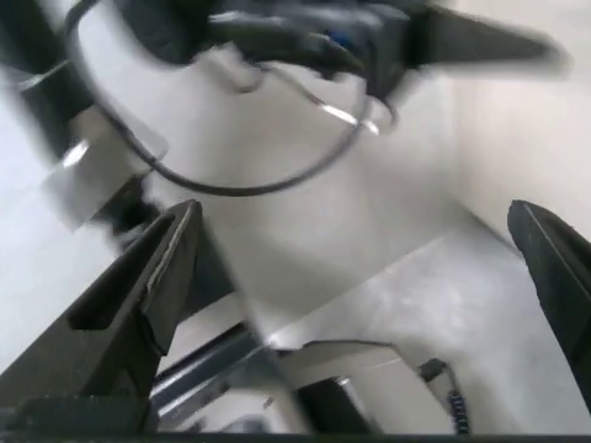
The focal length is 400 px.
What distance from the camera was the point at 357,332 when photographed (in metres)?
0.952

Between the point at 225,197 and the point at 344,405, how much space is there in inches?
17.45

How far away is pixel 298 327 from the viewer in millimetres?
1048

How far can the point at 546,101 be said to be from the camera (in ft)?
1.583

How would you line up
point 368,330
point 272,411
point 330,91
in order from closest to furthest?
point 272,411
point 330,91
point 368,330

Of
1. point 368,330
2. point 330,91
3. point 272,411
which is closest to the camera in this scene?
point 272,411

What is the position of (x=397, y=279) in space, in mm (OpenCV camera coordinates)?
(259, 148, 1000)

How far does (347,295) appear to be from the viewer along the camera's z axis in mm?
1031

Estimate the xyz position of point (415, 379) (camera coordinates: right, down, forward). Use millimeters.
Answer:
(229, 301, 747)

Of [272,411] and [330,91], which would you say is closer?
[272,411]

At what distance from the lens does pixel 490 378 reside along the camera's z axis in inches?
29.81

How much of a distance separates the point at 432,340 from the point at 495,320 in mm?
140

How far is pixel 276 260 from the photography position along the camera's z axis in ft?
2.938

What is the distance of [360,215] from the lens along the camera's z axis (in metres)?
0.877

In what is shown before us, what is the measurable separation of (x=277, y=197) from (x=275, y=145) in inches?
4.53

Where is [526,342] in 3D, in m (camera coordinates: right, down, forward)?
(0.464, 0.244, 0.769)

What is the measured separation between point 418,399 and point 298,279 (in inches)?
14.38

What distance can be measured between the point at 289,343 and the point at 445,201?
522mm

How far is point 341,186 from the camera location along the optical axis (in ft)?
2.687

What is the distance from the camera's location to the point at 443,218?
3.126ft

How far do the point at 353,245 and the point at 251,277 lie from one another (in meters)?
0.243

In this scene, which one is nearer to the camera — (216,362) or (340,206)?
(216,362)
